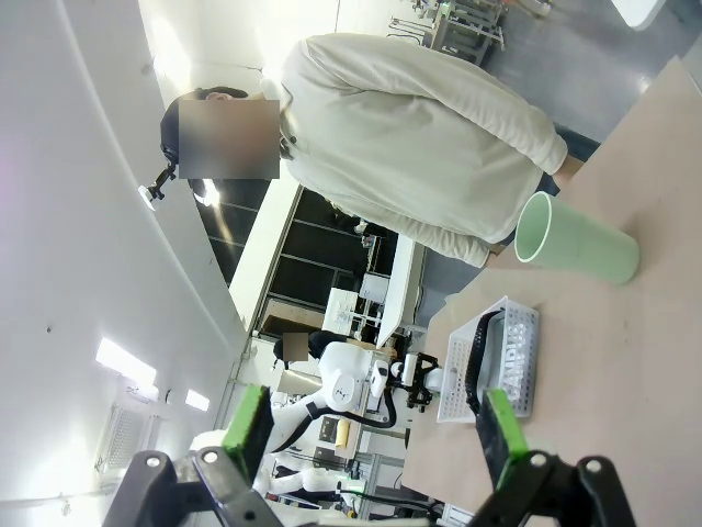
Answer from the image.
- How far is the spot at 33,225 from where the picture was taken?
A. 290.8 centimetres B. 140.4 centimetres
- B. 140.4 centimetres
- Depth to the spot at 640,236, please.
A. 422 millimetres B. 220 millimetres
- A. 422 millimetres
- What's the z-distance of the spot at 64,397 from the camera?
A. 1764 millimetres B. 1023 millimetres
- A. 1764 millimetres
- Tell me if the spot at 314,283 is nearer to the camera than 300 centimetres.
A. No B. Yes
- A. No
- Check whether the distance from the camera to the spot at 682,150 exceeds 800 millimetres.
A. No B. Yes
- A. No
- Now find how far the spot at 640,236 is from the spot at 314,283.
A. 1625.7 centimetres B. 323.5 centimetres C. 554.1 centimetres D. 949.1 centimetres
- C. 554.1 centimetres
